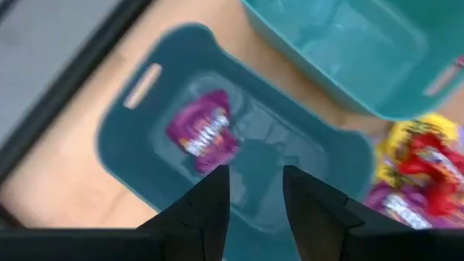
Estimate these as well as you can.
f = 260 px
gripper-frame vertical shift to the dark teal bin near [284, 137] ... down by 4.3 centimetres
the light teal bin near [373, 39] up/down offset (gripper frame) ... up by 5.6 centimetres
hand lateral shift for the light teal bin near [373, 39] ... right by 13.4 centimetres
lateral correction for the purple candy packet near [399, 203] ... right
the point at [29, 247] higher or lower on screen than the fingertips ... lower
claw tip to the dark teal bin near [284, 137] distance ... 16.6 centimetres
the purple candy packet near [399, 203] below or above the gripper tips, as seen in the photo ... below
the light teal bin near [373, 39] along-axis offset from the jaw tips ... 19.2 centimetres
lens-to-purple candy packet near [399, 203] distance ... 23.8 centimetres
